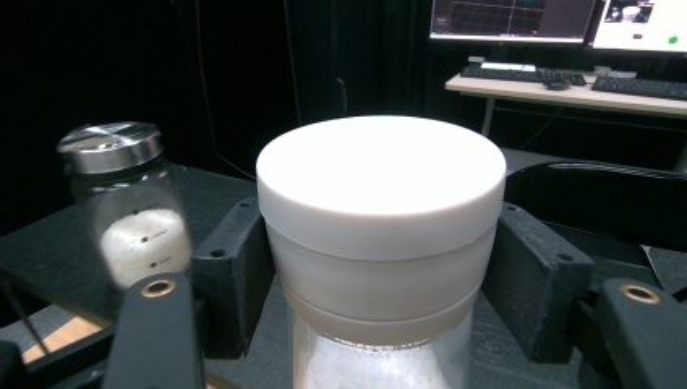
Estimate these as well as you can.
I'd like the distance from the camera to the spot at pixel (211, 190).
About 383 millimeters.

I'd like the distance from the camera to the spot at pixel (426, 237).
About 65 millimeters.

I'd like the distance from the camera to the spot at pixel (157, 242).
About 230 millimeters.

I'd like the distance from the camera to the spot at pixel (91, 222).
About 220 millimeters.

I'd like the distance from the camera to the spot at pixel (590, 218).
About 633 millimeters.

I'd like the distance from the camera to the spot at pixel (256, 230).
About 82 millimeters.

